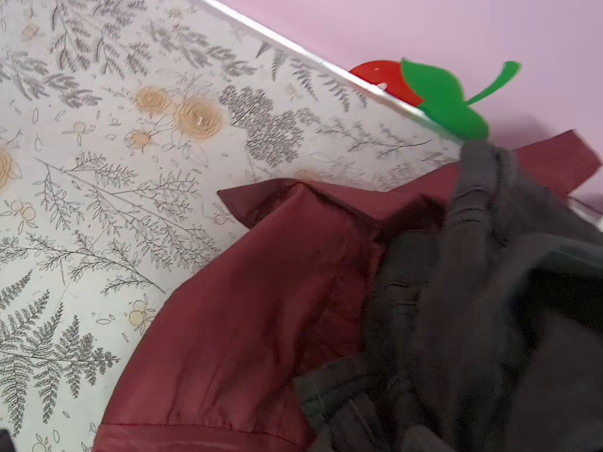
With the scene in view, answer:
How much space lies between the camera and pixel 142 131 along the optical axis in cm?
30.6

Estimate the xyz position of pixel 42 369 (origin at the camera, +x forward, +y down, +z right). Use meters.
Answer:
(0.222, 0.086, -0.163)

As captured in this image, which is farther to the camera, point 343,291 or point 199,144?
point 199,144

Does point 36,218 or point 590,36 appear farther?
point 590,36

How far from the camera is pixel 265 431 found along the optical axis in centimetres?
21.2

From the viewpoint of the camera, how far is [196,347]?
8.10 inches

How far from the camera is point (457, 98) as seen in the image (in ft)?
1.385

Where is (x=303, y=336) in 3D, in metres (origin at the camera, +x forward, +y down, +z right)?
(0.250, 0.063, -0.001)

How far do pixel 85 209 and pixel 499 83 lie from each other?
1.206 ft

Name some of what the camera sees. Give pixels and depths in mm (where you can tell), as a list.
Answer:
- cloth [231, 347]: 218 mm
- black garment [508, 311]

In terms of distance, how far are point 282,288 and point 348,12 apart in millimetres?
261

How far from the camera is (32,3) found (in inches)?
12.16

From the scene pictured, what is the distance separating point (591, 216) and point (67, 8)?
0.528 meters

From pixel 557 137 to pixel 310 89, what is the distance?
0.205 metres

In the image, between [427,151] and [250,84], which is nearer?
[250,84]

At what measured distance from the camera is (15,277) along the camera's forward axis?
0.763ft

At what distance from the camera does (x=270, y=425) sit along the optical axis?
21.5 centimetres

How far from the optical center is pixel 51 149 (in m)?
0.272
